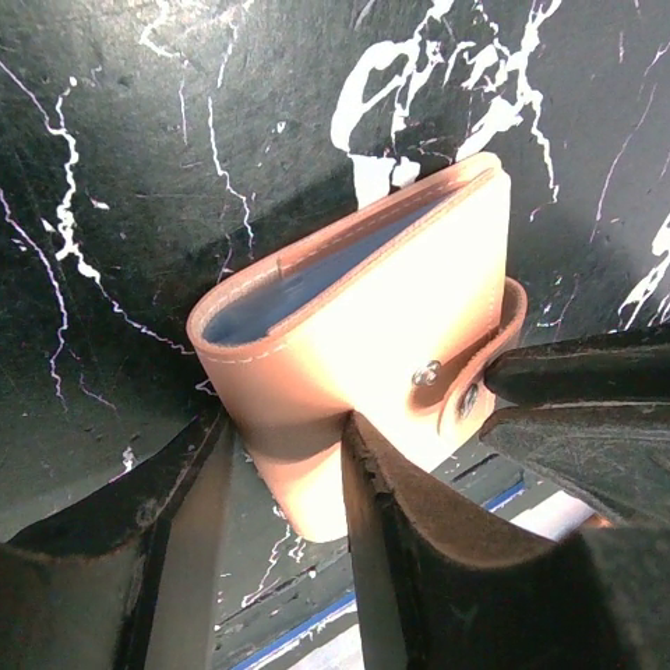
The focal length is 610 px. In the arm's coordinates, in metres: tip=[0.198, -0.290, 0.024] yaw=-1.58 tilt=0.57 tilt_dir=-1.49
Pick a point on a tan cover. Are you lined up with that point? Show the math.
Tan cover: pixel (409, 313)
Where the gripper would land: (283, 412)
Offset right in the picture ≈ 0.026 m
Offset up in the picture ≈ 0.030 m
Picture right, in the arm's axes = (cos(yaw), sin(yaw)) = (cos(-1.58), sin(-1.58)) = (-0.009, -1.000)
Picture up, in the arm's axes = (-sin(yaw), cos(yaw)) = (1.000, -0.009)
Move = offset right × picture right + offset up × picture up = 0.026 × (-0.009, -1.000) + 0.030 × (1.000, -0.009) = (0.030, -0.026) m
Target = tip + move = (0.198, -0.290) + (0.030, -0.026) = (0.228, -0.316) m
Distance to move = √(0.030² + (-0.026)²) = 0.040 m
Lined up (within 0.02 m)? 0.040 ≥ 0.02, so no
